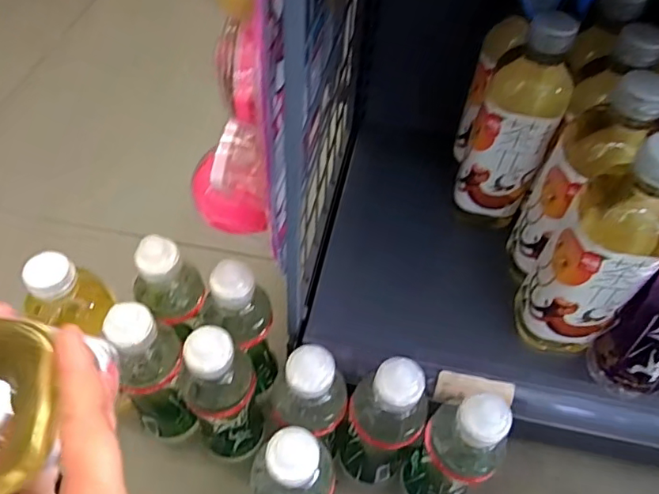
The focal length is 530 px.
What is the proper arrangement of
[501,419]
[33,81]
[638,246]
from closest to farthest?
[501,419], [638,246], [33,81]

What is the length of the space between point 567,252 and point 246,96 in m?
0.283

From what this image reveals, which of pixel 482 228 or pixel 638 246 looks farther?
pixel 482 228

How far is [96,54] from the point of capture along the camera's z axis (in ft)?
3.434

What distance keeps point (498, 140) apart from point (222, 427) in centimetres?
38.6

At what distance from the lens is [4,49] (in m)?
0.993

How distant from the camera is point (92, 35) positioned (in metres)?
1.063

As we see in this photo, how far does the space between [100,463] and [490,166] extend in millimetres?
453

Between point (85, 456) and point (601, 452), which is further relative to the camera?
point (601, 452)

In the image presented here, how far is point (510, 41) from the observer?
524 mm

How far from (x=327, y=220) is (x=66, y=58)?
730 millimetres

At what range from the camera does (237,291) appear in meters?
0.477

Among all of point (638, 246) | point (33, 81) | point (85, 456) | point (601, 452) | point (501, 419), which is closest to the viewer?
point (85, 456)

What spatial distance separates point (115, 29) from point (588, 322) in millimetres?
1033

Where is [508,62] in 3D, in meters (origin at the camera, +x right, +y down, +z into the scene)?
(0.165, -0.170, 0.492)

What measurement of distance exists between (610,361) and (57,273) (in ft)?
1.624

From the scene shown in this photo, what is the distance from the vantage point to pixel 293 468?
1.249 feet

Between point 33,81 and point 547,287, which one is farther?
point 33,81

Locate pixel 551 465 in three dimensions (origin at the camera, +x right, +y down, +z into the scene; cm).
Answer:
(24.7, 24.4, 58.1)

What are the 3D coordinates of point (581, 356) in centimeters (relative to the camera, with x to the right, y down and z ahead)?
(24.8, 10.8, 51.7)

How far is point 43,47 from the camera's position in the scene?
102.1 centimetres

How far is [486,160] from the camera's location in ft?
1.764

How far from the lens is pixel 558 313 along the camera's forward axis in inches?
18.29
